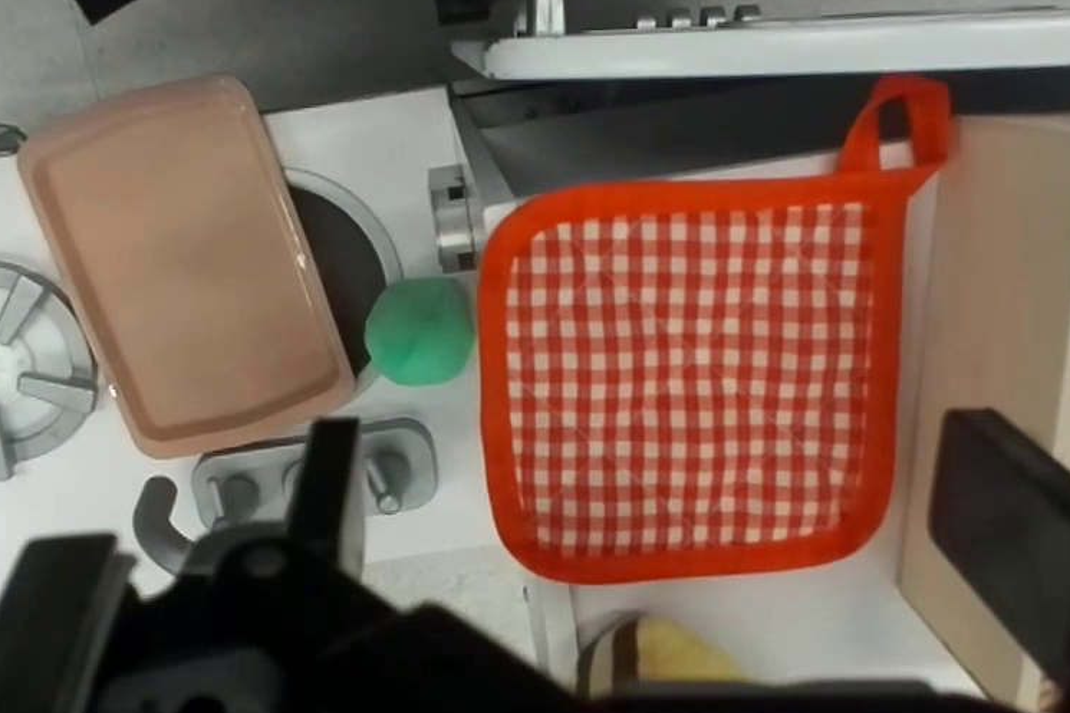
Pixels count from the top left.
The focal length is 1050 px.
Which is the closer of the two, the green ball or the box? the box
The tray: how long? 22.4 centimetres
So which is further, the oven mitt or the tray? the tray
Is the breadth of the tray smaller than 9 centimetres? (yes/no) no
